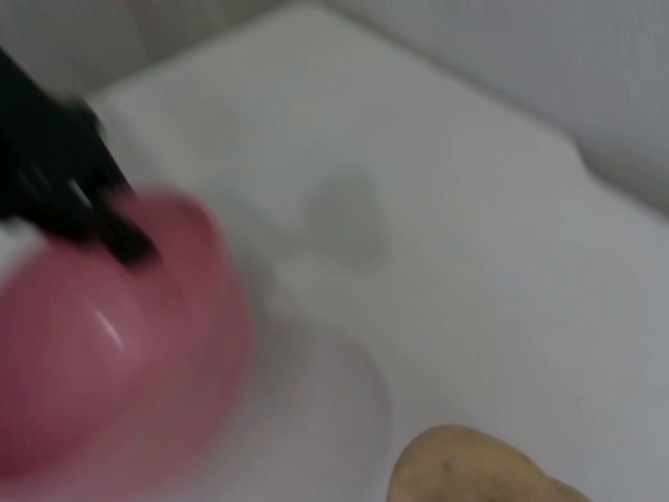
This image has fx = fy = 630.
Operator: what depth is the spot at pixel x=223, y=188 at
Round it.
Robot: 21 inches
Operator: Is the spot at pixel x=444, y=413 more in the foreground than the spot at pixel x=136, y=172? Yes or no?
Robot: yes
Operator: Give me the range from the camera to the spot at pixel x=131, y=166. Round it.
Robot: 23 inches
